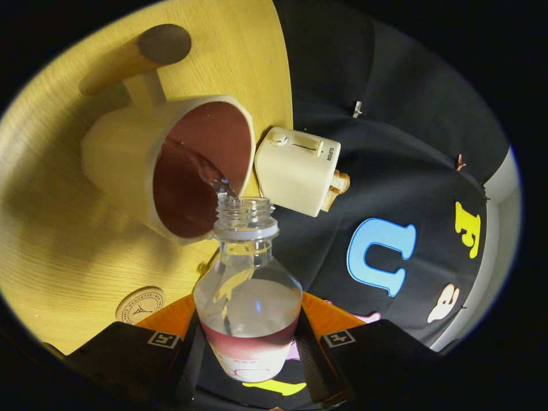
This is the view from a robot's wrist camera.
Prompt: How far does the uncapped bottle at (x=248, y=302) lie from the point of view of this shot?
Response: 0.080 m

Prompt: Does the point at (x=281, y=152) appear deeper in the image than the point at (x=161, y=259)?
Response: Yes

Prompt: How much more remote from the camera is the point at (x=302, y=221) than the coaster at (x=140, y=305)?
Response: 0.503 m

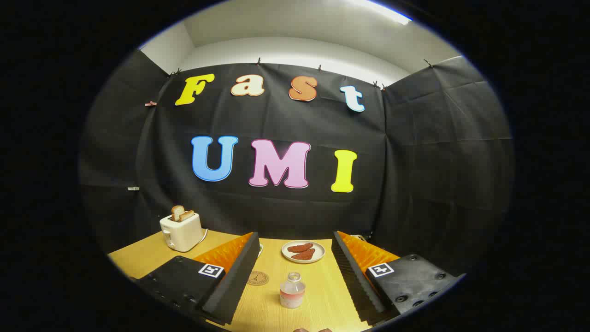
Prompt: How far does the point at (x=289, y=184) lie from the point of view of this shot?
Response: 0.835 m

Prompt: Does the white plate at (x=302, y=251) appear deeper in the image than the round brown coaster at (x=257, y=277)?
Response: Yes

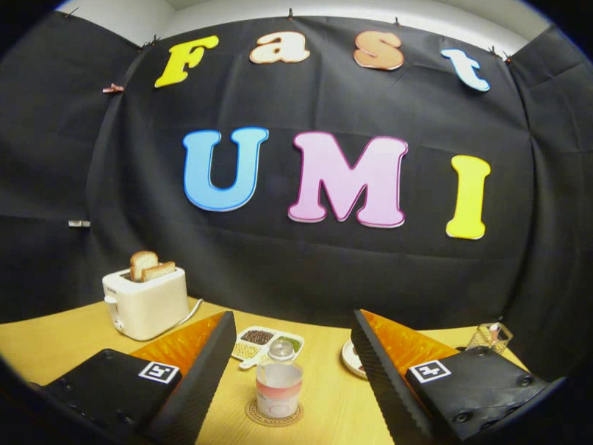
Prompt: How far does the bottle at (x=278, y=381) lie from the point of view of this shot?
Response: 0.232 m

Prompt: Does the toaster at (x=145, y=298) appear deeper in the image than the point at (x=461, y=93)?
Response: No

